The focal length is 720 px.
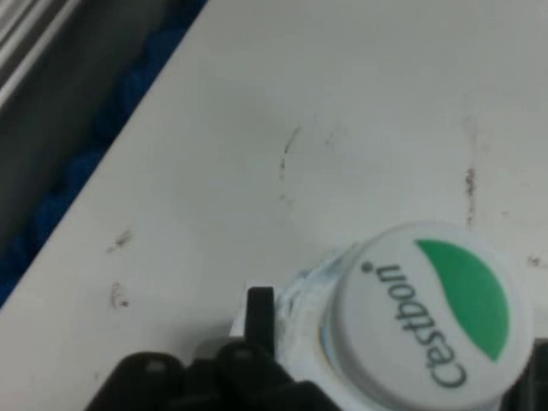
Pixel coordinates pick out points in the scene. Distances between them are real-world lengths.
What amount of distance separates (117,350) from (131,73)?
0.389m

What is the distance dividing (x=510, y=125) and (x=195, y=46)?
22.2 cm

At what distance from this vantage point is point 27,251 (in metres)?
0.676

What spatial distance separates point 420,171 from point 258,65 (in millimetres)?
133

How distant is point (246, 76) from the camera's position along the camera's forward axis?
19.80 inches

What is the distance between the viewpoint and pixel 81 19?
666mm

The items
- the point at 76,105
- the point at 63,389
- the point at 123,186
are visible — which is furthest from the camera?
the point at 76,105

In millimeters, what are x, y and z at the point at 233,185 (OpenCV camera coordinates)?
(-26, -13, 469)

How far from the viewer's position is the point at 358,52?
512 mm

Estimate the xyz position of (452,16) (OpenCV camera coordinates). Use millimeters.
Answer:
(127, -136, 525)

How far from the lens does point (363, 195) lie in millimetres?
468

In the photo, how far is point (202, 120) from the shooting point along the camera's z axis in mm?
488

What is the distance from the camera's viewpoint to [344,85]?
1.641ft

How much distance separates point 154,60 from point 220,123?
29.0 centimetres

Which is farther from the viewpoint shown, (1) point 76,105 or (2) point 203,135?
(1) point 76,105

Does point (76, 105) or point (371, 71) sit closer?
point (371, 71)

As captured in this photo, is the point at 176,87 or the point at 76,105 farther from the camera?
the point at 76,105

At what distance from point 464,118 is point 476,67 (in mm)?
42

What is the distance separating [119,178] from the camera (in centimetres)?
47.0

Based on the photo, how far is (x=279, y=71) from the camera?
0.505 metres

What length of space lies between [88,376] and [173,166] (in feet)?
0.466

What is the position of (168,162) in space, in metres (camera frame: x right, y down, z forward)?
(-0.069, -0.028, 0.475)

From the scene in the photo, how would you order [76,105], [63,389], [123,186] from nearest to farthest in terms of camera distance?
[63,389]
[123,186]
[76,105]
